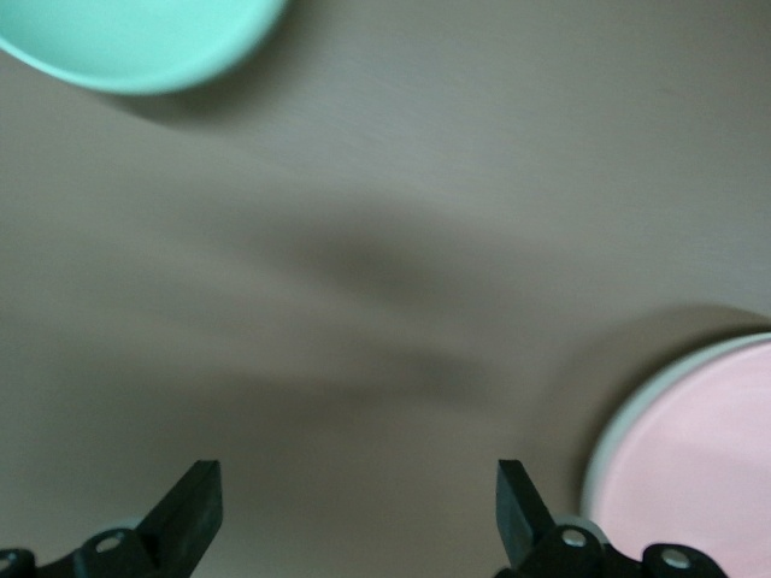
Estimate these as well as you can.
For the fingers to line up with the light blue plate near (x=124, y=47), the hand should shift 0.104 m to the left.
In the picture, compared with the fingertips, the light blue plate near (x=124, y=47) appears higher.
